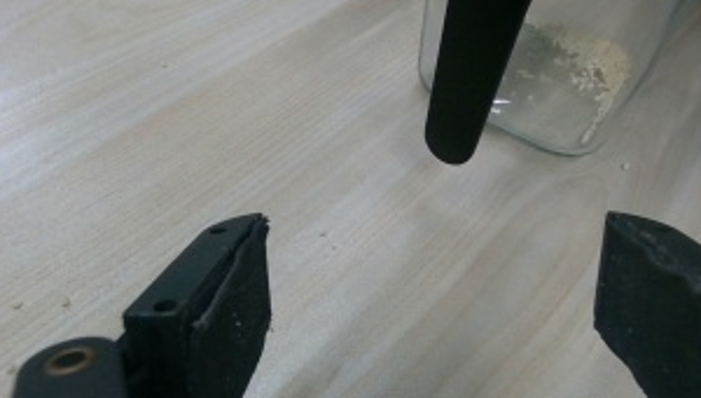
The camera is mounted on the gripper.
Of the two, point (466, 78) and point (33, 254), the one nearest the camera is point (466, 78).
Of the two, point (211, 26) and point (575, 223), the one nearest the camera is point (575, 223).
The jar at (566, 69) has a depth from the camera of 14 centimeters.
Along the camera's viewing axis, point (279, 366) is 13 centimeters out.
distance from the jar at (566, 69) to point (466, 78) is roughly 4 centimeters
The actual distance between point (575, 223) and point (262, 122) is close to 11 centimeters.
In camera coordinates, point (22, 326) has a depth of 14 centimeters.
